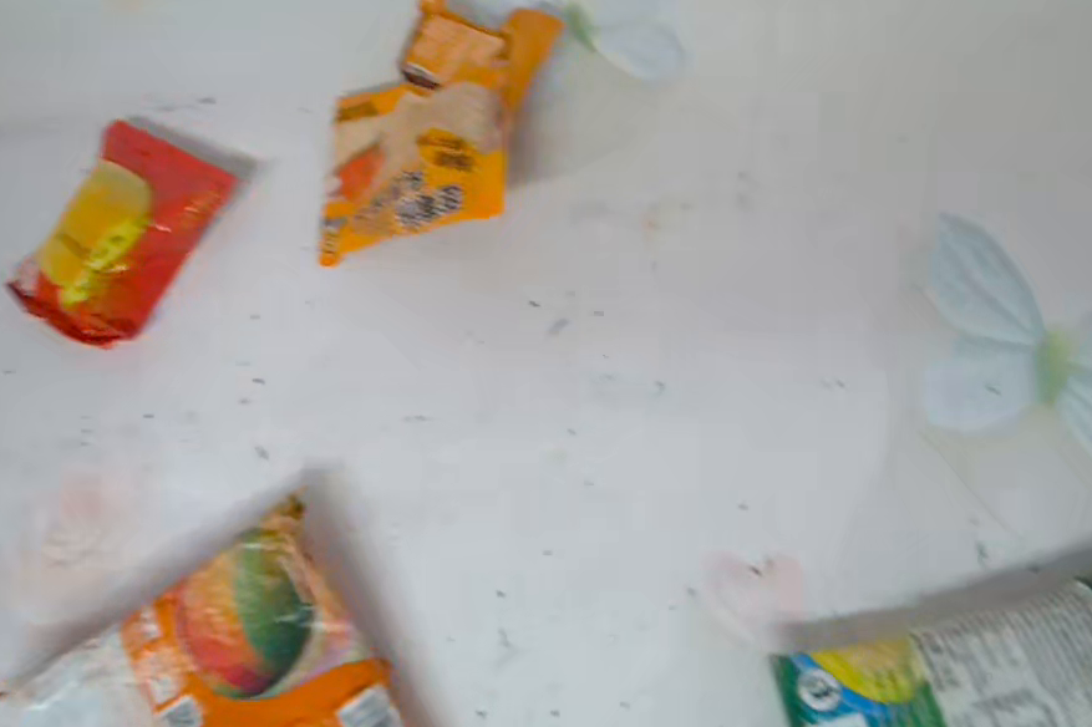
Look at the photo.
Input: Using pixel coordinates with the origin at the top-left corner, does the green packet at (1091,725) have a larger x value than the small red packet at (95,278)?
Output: Yes
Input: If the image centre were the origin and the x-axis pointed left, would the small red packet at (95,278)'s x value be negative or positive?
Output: Positive
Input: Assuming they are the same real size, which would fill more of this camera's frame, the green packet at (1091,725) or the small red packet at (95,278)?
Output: The green packet
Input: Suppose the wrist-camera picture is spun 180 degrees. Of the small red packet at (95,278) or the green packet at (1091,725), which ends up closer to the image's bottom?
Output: The small red packet
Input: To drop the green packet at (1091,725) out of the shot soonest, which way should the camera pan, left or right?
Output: Left
